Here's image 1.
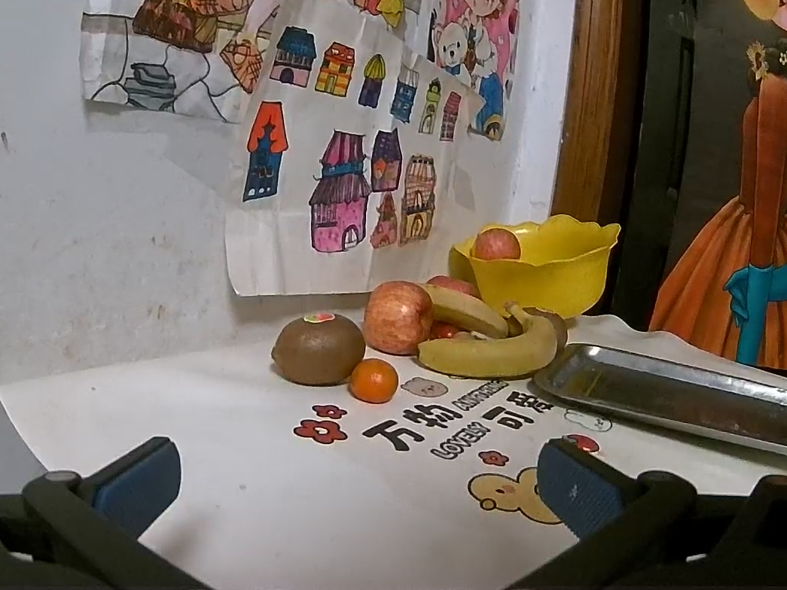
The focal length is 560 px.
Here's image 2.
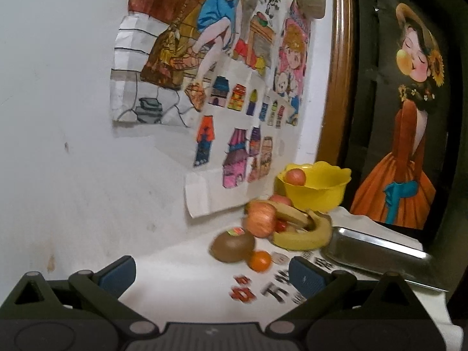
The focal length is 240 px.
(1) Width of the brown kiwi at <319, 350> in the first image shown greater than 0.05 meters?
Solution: Yep.
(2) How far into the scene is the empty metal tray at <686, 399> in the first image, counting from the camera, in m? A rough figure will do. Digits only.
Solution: 0.46
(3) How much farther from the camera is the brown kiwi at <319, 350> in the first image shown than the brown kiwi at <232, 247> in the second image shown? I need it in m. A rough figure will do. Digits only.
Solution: 0.06
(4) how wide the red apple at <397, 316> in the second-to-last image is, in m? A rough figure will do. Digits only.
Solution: 0.06
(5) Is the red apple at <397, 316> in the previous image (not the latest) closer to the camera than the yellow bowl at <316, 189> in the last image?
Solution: Yep.
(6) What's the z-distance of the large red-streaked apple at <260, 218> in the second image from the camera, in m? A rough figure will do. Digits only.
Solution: 0.43
